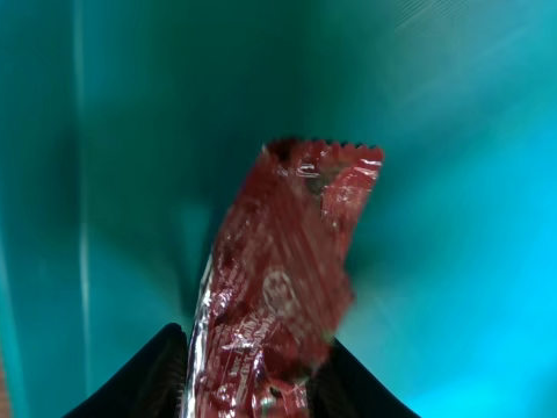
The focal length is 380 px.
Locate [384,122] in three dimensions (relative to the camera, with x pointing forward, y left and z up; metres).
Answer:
(0.081, -0.022, 0.018)

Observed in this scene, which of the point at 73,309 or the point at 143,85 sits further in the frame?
the point at 73,309

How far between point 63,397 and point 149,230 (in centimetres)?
6.9

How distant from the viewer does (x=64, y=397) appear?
11.4 centimetres

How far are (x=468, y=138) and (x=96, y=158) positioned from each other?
3.24 inches

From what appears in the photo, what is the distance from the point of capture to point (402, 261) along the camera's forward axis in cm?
9.4

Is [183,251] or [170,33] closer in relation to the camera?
[170,33]

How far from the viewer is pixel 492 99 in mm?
79

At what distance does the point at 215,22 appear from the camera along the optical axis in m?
0.074

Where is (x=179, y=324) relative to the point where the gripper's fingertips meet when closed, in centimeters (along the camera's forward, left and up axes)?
(1.1, 1.9, 0.1)

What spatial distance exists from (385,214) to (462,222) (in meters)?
0.017

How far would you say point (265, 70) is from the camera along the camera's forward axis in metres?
0.078

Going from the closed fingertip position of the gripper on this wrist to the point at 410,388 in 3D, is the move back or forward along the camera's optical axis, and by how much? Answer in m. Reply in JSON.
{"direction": "forward", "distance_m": 0.019}

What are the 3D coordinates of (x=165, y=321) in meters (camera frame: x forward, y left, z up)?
(0.105, 0.032, -0.032)

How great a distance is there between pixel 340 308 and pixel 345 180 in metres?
0.027

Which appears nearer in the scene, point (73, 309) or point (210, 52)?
point (210, 52)

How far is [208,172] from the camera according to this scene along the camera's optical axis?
0.285 ft

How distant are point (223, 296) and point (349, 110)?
4.8 cm

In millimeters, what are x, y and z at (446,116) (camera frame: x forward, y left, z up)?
(81, -34, 19)

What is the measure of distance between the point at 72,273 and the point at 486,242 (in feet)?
0.341

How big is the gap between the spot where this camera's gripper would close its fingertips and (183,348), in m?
0.016

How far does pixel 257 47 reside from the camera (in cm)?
7.6

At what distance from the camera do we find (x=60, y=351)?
0.105m

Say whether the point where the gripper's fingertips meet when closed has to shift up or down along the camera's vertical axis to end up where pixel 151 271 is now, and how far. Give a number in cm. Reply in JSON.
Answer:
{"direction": "up", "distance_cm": 1.8}

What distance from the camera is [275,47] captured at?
3.00 inches
